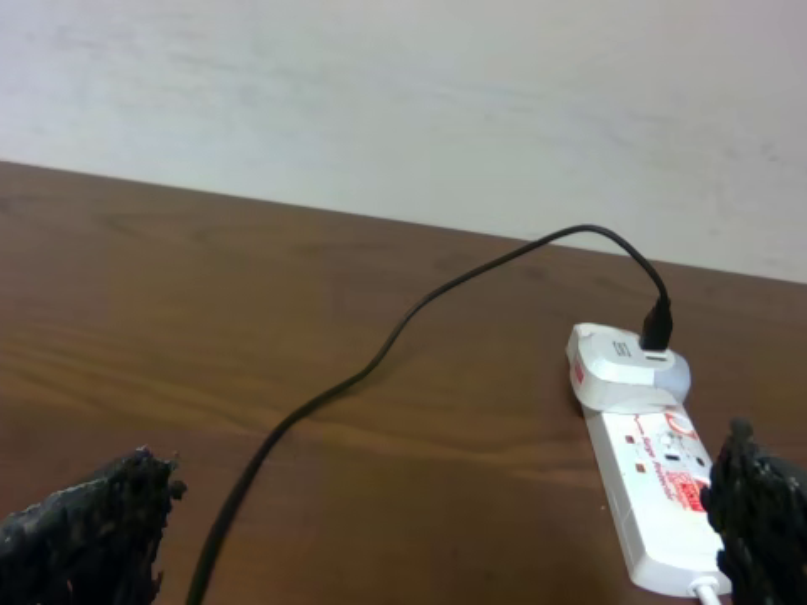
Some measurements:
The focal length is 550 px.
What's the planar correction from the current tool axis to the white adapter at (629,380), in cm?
Right: 12.2 cm, then down: 10.9 cm
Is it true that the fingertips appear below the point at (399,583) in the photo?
No
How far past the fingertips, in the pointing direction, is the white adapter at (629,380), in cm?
About 20.8 cm
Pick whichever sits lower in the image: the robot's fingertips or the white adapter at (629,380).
The robot's fingertips
